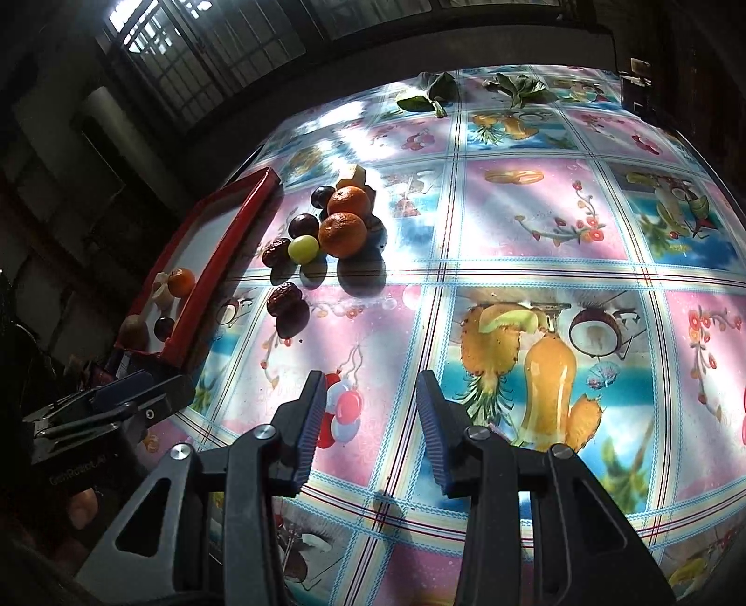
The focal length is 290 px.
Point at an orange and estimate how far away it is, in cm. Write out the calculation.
Pixel: (350, 198)
Edge pixels: (329, 200), (370, 202)
Span in pixels = sqrt((370 - 329)^2 + (202 - 200)^2) = 41 px
Real span: about 3.4 cm
Distance = focal length * real span / span in pixels = 290 * 3.4 / 41 = 24.0 cm
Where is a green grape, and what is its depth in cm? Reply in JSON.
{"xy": [304, 249], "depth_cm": 22.7}
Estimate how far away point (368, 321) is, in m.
0.18
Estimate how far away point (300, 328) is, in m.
0.20
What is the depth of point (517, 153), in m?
0.22
